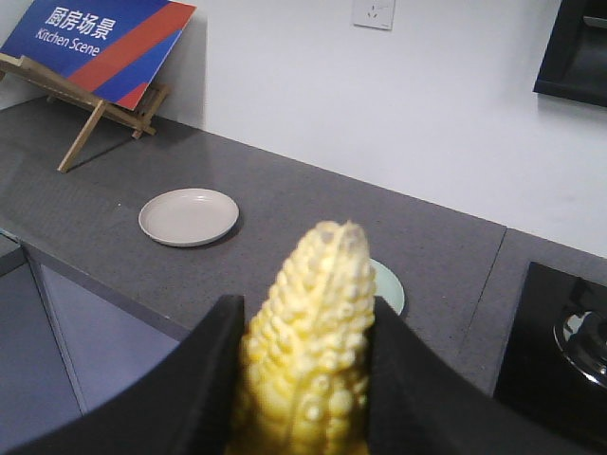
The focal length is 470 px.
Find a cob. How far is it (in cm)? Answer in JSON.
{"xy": [300, 402], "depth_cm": 8.3}
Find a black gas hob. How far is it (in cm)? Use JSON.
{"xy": [553, 373], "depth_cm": 70.6}
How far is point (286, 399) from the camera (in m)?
0.07
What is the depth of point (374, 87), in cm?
104.5
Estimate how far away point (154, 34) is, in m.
1.14
